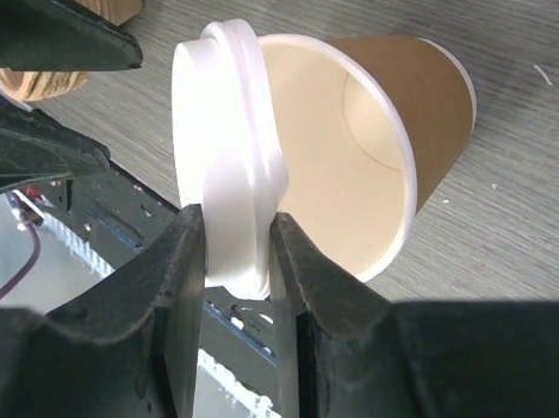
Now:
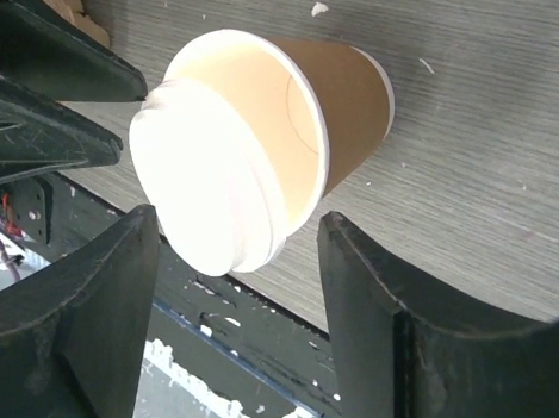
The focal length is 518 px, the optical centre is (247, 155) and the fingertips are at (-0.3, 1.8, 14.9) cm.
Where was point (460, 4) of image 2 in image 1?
out of view
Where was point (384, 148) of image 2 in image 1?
[471, 164]
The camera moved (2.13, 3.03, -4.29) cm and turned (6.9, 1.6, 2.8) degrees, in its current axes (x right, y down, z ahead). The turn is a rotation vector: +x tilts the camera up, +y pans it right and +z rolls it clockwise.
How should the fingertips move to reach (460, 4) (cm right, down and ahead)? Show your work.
Match in image 1: out of view, so can't triangulate
Depth by eye ≈ 22.7 cm
Right of the camera = (x − centre x) × depth ÷ focal length = (460 − 247) × 22.7 ÷ 518 = 9.3 cm
Down from the camera = (y − centre y) × depth ÷ focal length = (4 − 155) × 22.7 ÷ 518 = -6.6 cm
Offset = (right, down, depth) − fingertips = (9.3, -6.6, 22.7) − (-0.3, 1.8, 14.9) = (9.6, -8.4, 7.8) cm
Between the fingers? no
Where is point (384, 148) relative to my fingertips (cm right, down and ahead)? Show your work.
Match in image 1: (471, 164)
Lens distortion: small
Without the rotation = (471, 164) rotated by (-6.9, -1.6, -2.8) degrees = (457, 216)
Shift in x = 457 − 384 = 73 px
Pixels from centre = 457 − 247 = 210 px
Depth = (focal length × move right − pixels from centre × move ahead) ÷ shift = (518 × 2.13 − 210 × (-4.29)) ÷ 73 = (1103.34 − (-900.9)) ÷ 73 = 2004.24 ÷ 73 = 27.5 cm
Right of the camera = (x − centre x) × depth ÷ focal length = (384 − 247) × 27.5 ÷ 518 = 7.3 cm
Down from the camera = (y − centre y) × depth ÷ focal length = (148 − 155) × 27.5 ÷ 518 = -0.4 cm
Offset = (right, down, depth) − fingertips = (7.3, -0.4, 27.5) − (-0.3, 1.8, 14.9) = (7.6, -2.2, 12.6) cm
Between the fingers? no
